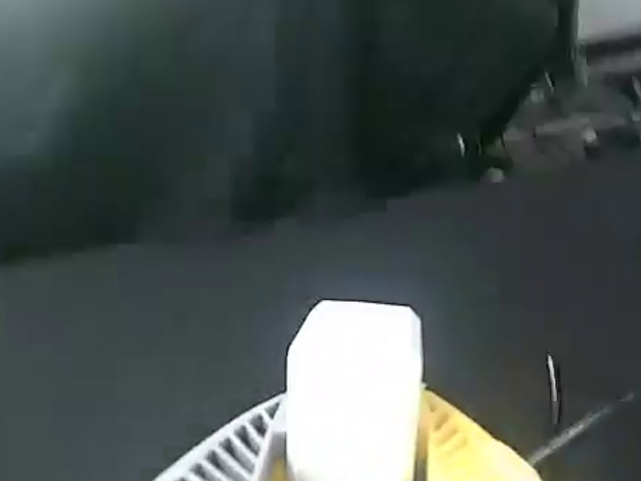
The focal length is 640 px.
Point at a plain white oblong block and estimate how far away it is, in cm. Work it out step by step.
Location: (354, 356)
Edge pixels: (286, 453), (413, 462)
Size in the image = √((413 - 286)² + (462 - 453)²) = 127 px
Actual size ≈ 2.2 cm
Depth = focal length × actual size / size in the image = 640 × 2.2 / 127 = 11.1 cm
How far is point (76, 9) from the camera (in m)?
0.416
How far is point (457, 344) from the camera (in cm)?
38.5
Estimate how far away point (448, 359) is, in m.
0.380
